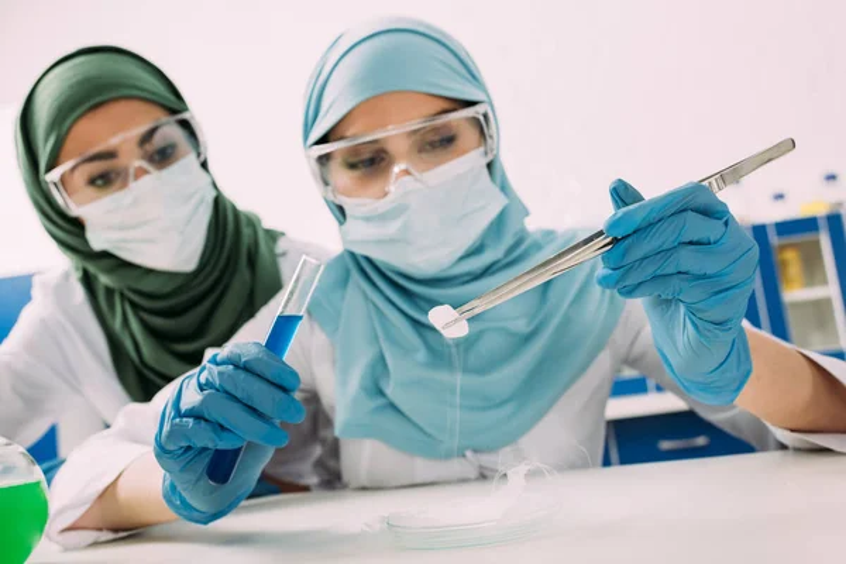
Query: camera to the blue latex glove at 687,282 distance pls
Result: Close to 75.5 cm.
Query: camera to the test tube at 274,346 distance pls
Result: Close to 78.6 cm.
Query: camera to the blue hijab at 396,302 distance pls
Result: Close to 99.8 cm.
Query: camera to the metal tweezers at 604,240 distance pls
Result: Close to 72.2 cm.
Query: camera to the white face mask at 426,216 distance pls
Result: Close to 97.6 cm.
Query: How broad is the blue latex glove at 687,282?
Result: That'd be about 8.6 cm.
